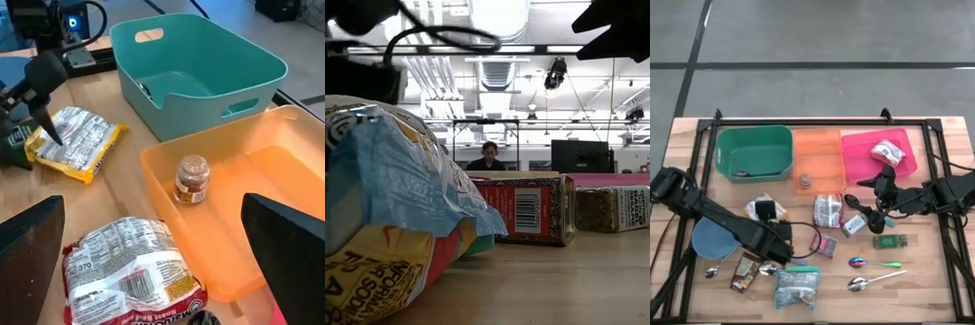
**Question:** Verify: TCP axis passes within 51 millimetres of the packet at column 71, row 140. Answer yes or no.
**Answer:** No.

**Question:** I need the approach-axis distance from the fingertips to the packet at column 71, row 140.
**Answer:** 306 millimetres along the approach axis.

